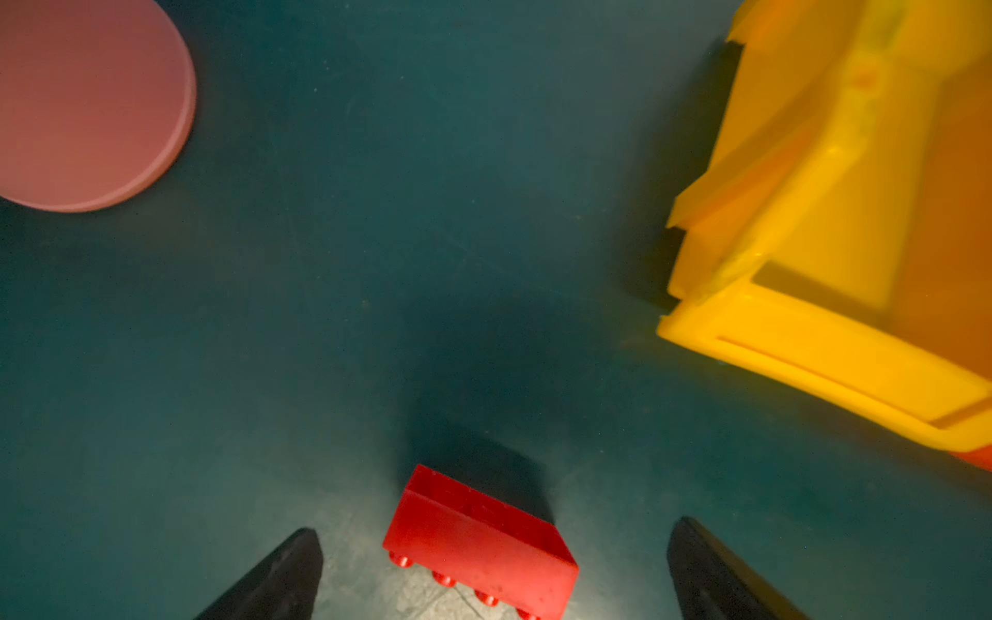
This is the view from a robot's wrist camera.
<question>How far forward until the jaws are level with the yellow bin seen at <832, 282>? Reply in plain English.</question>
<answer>0.088 m along the approach axis.</answer>
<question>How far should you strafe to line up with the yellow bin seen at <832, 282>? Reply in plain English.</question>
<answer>It comes to 0.157 m to the right.</answer>
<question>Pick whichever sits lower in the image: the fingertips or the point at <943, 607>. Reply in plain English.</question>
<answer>The point at <943, 607> is lower in the image.</answer>
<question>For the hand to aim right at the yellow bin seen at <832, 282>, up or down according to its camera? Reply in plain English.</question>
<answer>Shift up.</answer>
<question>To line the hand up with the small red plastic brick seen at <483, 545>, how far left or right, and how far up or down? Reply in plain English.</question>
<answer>Correction is 0.003 m to the left and 0.027 m down.</answer>
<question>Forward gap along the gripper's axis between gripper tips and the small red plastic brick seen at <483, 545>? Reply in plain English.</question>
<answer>0.010 m forward.</answer>
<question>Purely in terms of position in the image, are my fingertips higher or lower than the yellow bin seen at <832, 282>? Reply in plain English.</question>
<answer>The fingertips are lower in the image.</answer>
